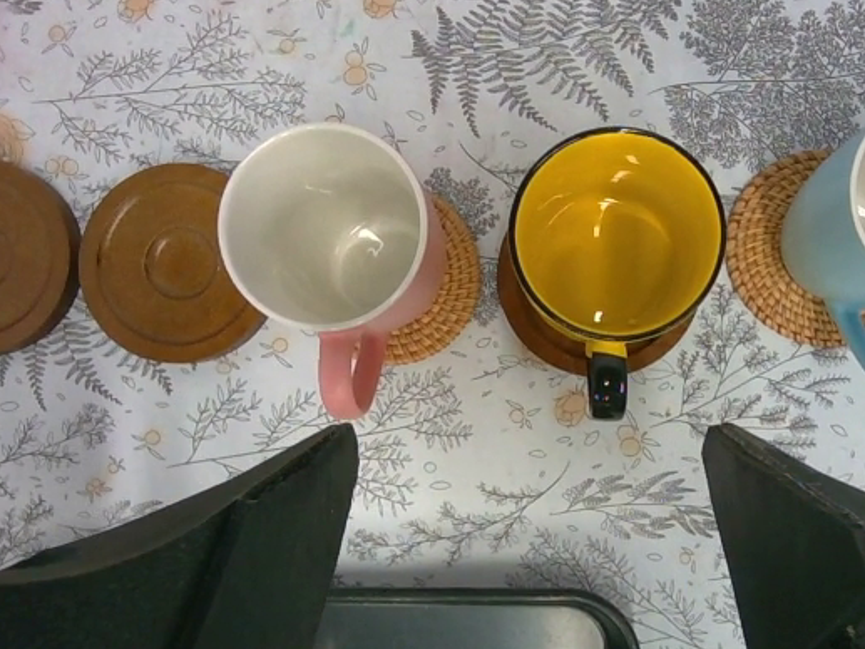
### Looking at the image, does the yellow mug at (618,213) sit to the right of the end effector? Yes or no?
yes

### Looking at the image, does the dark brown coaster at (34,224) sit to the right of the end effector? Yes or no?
no

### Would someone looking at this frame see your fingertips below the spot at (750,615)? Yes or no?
No.

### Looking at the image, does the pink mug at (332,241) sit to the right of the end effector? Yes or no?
no

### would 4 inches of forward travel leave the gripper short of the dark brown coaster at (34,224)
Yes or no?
yes

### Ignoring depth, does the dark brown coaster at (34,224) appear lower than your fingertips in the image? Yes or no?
No.

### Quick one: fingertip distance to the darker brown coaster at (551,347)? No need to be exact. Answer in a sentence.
The gap between the jaw tips and the darker brown coaster at (551,347) is about 8 inches.

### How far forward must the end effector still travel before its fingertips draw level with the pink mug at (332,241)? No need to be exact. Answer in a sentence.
Ignoring sideways offset, the pink mug at (332,241) is ahead of the fingertips along the gripper's axis by 7 inches.

